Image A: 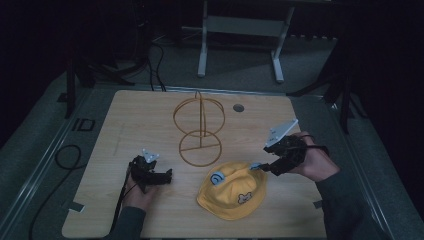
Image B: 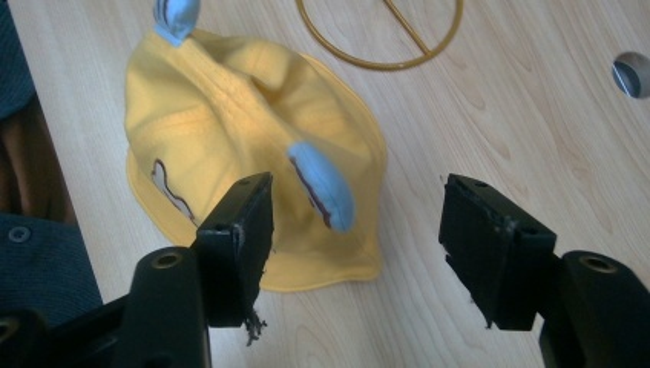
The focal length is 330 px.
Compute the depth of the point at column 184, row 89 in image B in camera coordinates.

~7.1 inches

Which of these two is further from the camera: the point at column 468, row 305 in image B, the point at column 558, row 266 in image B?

The point at column 468, row 305 in image B

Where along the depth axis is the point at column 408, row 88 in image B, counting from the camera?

~11.8 inches

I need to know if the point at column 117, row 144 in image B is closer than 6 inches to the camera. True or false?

False

